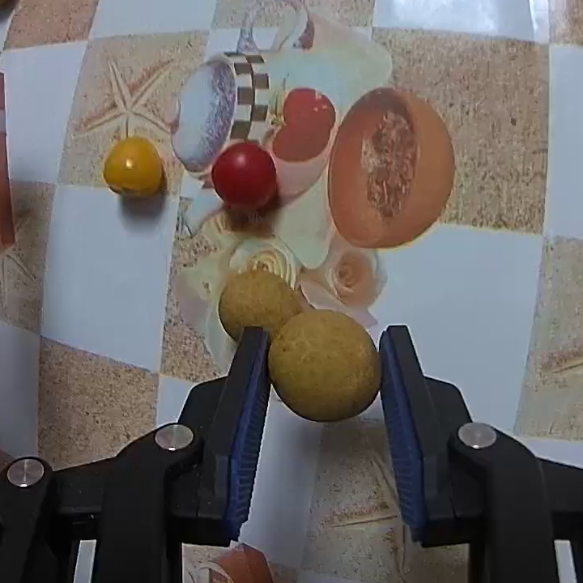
Distance, the yellow fruit seen at column 134, row 167 to the red tomato seen at column 242, row 174 in millimetres? Digits only.
43
For a two-finger grasp, how wide is the red tomato seen at column 242, row 174 in millimetres? Digits only.
21
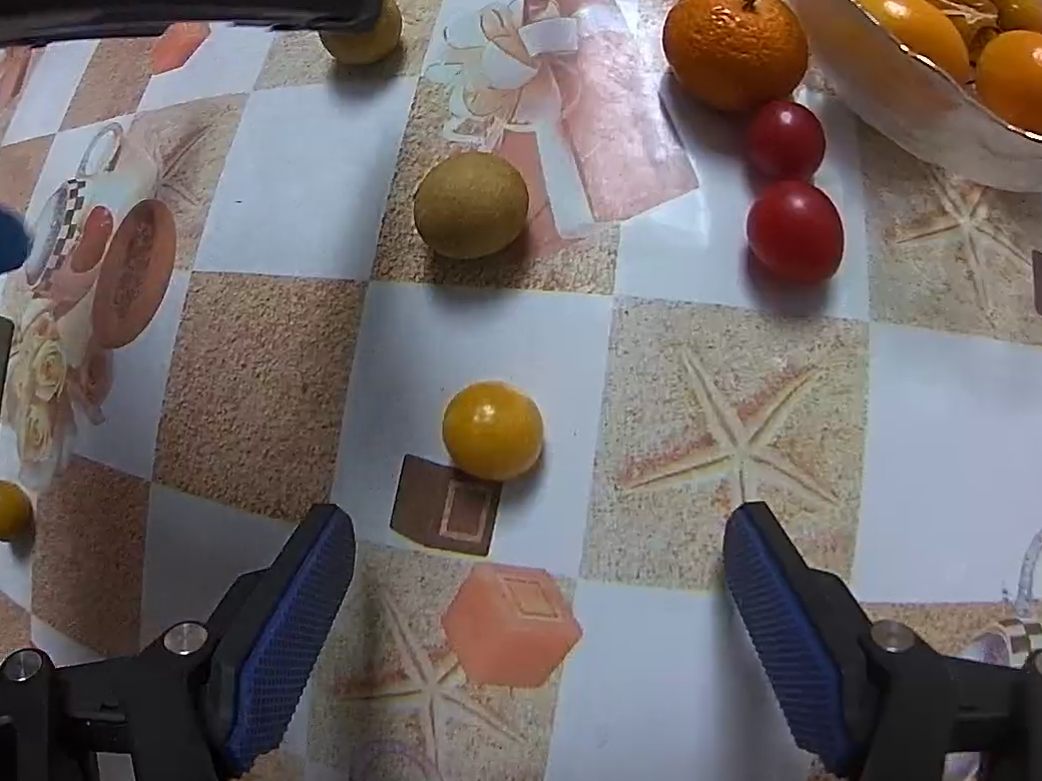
Distance, the yellow fruit seen at column 488, row 423 to the red tomato seen at column 794, row 223 in millimetres? Digits only.
78
For a two-finger grasp, how wide is the yellow fruit seen at column 488, row 423 in millimetres? Digits only.
21
